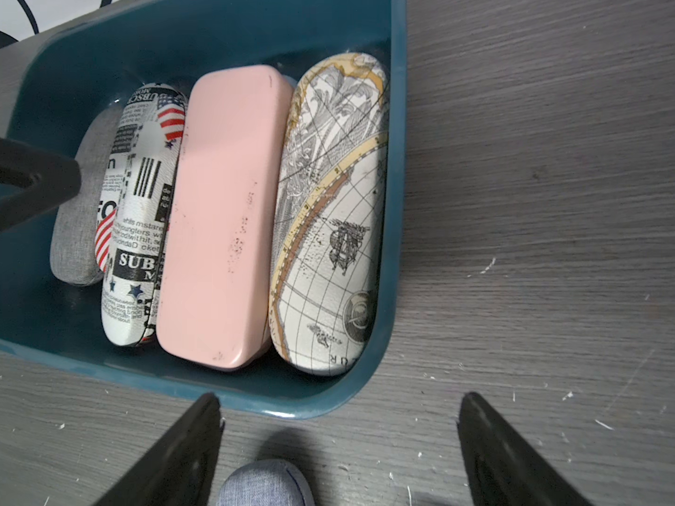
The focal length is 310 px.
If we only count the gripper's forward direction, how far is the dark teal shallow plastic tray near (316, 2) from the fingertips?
Estimated 19.3cm.

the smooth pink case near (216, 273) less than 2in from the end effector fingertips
no

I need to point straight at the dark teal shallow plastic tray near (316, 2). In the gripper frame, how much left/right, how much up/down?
It's 2.2cm left and 12.1cm up.

